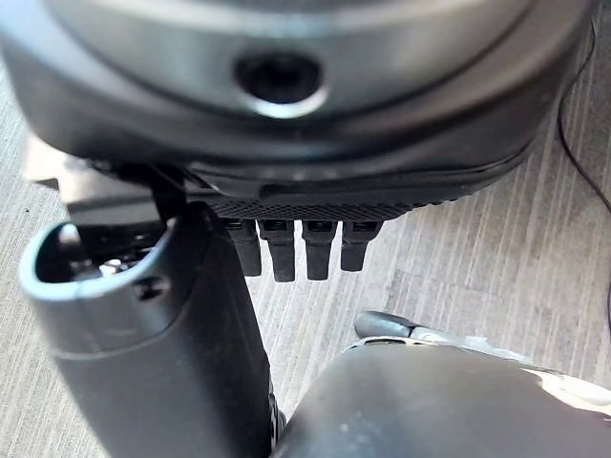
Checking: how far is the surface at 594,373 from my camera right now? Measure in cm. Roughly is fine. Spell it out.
fifty-one centimetres
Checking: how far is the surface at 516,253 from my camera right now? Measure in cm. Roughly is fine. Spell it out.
fifty-six centimetres
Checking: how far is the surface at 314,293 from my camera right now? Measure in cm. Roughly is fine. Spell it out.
sixty-four centimetres
